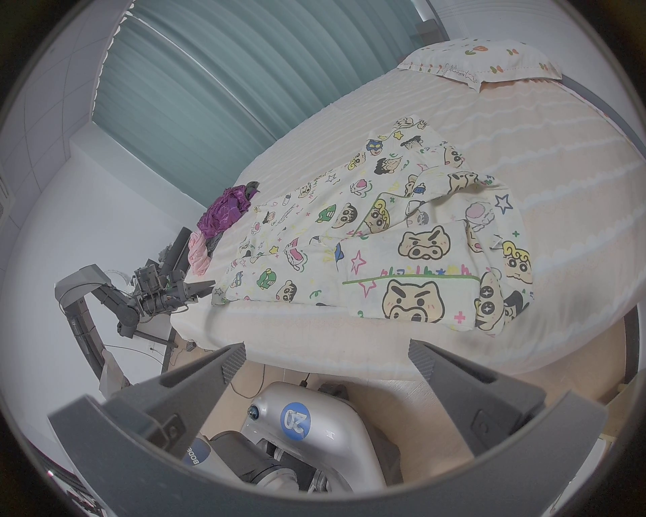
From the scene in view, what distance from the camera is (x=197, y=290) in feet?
1.26

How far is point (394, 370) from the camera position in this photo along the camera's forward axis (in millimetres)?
161

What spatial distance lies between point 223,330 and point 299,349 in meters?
0.25

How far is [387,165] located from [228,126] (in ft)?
6.14

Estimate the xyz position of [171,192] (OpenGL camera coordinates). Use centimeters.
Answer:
(-219.2, 96.2, -193.7)

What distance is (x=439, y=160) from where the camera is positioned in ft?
0.73

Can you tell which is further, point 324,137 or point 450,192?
point 324,137

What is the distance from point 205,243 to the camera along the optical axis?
734mm

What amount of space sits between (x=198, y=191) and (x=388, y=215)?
275.0cm

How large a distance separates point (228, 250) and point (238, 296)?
29.8 centimetres

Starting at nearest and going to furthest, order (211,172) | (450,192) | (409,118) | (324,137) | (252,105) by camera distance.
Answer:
(450,192)
(409,118)
(324,137)
(252,105)
(211,172)

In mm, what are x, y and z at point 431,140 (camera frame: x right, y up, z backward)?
(197, 214, -247)

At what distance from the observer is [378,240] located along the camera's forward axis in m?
0.19

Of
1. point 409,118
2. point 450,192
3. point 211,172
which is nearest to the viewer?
point 450,192

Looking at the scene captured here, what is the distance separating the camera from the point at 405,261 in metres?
0.15

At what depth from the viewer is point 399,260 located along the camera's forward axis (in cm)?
15.6

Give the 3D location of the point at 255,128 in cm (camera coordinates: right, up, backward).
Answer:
(-64.4, 125.5, -137.1)

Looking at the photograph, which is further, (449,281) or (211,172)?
(211,172)

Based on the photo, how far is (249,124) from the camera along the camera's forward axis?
1339 mm

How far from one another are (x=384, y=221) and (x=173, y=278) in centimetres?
47.8

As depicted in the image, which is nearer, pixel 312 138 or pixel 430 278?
pixel 430 278

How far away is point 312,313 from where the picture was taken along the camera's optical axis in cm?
24.1

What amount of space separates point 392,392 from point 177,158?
2869mm
